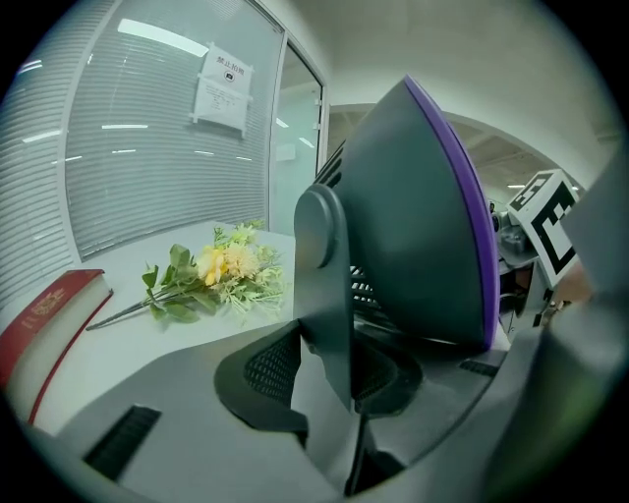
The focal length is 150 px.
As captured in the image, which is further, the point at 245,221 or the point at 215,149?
the point at 245,221

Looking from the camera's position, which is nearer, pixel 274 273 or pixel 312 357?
pixel 312 357

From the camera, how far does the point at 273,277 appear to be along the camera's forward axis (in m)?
0.22

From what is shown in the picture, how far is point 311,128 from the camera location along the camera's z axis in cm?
145.8

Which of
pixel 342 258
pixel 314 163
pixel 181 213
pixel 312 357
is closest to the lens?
pixel 342 258

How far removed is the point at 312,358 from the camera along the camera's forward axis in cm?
13.0

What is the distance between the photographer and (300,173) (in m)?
1.50

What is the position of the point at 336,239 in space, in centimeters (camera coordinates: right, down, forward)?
(1.0, -0.5, 6.4)

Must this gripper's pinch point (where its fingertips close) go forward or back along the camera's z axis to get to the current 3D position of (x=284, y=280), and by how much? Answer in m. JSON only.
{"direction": "forward", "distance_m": 0.131}

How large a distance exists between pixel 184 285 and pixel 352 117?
3.76 m

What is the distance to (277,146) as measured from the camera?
1060 millimetres

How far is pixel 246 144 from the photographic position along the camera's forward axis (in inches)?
29.51

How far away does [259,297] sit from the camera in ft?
0.59

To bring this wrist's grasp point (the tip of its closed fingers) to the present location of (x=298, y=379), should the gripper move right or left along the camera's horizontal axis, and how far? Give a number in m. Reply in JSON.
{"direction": "left", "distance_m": 0.023}

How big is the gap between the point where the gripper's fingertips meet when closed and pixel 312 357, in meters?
0.06

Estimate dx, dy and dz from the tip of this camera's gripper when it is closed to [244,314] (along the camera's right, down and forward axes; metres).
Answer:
(-0.098, 0.028, 0.060)

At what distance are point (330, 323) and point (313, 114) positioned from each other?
216.2cm

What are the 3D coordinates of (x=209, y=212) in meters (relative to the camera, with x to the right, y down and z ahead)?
(-0.548, -0.201, 0.669)

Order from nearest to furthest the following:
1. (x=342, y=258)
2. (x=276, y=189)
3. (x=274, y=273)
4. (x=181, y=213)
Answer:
(x=342, y=258)
(x=274, y=273)
(x=181, y=213)
(x=276, y=189)

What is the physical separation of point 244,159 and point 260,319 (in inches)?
37.73

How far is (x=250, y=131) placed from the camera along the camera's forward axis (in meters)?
0.73

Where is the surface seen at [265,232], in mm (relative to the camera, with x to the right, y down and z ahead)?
(-173, -66, 508)

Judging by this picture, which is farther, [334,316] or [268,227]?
[268,227]

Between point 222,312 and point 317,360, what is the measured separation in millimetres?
132

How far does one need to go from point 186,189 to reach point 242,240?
2.089 feet

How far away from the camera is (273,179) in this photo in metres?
1.04

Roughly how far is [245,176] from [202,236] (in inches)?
22.06
